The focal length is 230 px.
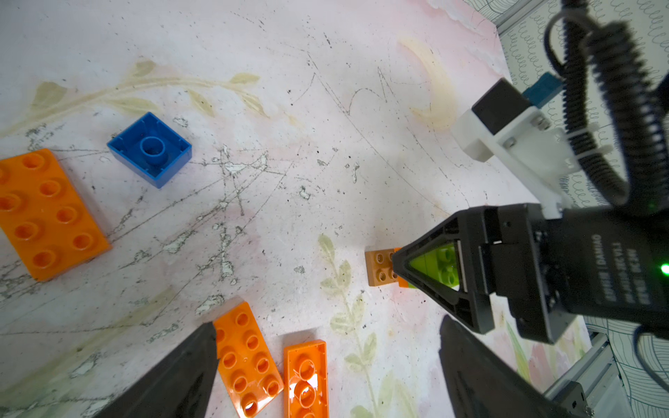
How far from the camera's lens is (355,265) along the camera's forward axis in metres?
0.229

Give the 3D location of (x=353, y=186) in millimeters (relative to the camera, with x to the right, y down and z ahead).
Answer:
(25, -17, 250)

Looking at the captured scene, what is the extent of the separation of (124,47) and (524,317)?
304mm

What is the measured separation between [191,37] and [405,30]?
0.321 m

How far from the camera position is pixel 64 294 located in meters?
0.131

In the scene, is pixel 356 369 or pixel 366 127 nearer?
pixel 356 369

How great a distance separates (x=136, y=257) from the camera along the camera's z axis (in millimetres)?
150

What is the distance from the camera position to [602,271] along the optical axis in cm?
11.2

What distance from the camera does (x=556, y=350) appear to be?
14.90 inches

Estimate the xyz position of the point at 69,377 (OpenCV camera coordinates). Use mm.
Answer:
(-139, 87, 125)

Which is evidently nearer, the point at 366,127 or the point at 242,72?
the point at 242,72

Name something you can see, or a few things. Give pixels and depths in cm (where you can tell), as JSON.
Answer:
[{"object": "blue square", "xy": [150, 149], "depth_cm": 15.6}, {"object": "big orange brick", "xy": [43, 213]}]

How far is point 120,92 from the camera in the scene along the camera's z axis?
6.53 inches

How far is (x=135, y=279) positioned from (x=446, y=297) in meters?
0.199

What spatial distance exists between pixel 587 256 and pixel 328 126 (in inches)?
8.44

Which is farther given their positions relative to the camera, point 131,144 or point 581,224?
point 131,144

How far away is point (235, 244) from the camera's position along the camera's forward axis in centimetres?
18.0

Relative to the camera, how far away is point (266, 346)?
0.167 m
